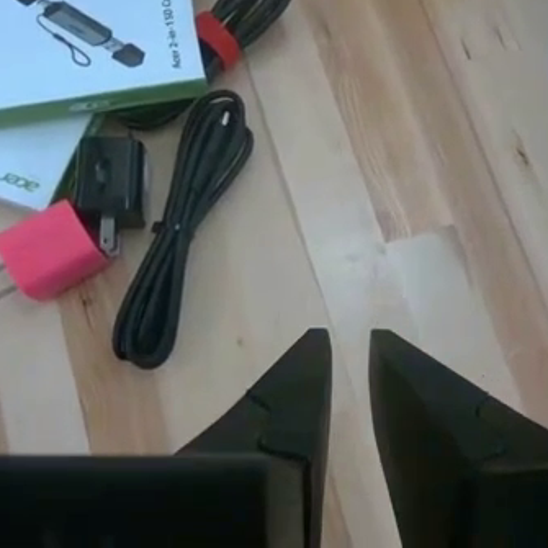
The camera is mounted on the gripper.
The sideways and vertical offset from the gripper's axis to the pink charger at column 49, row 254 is 127 mm left and 30 mm down.
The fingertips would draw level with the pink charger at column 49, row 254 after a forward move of 134 mm.
